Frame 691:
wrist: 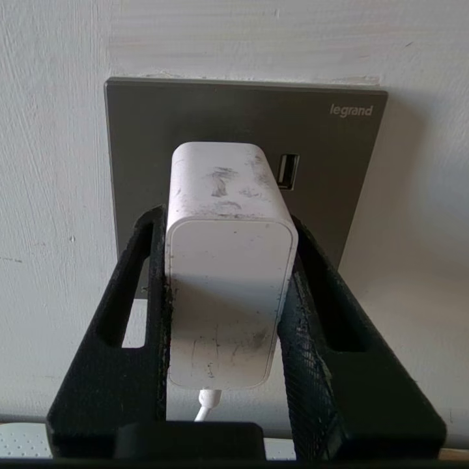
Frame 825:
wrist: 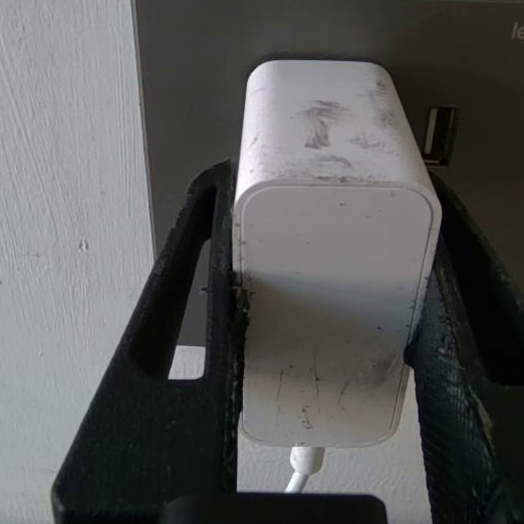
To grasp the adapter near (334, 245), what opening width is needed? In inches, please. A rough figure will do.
1 in.

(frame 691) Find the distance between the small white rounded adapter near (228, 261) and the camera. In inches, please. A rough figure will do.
4 in.

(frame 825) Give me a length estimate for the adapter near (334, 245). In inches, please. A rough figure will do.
3 in.

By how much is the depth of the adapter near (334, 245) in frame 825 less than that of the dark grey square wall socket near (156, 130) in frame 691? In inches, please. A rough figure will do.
2 in.

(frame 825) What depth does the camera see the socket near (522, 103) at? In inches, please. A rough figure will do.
5 in.

